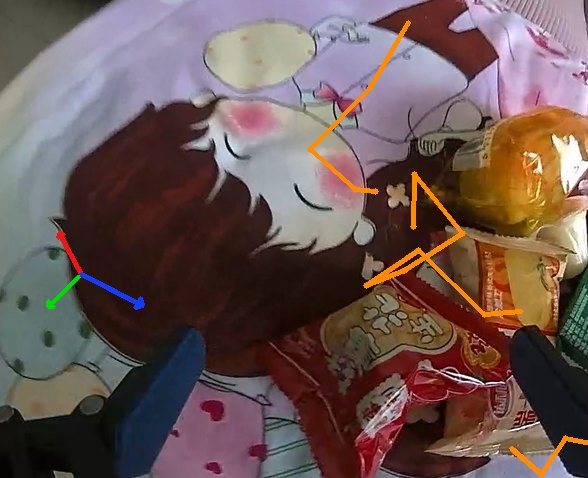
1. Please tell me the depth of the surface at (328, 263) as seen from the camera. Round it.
Approximately 6 inches
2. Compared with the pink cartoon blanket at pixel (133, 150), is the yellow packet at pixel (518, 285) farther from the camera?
No
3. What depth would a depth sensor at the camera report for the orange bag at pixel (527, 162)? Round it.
Approximately 5 inches
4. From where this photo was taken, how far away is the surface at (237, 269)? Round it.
Approximately 6 inches
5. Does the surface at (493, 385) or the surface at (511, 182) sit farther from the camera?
The surface at (511, 182)
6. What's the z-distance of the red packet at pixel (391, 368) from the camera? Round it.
Approximately 4 inches
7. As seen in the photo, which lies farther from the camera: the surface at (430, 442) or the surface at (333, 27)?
The surface at (333, 27)
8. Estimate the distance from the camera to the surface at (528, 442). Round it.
Approximately 4 inches
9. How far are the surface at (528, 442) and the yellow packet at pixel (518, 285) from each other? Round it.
Approximately 3 inches
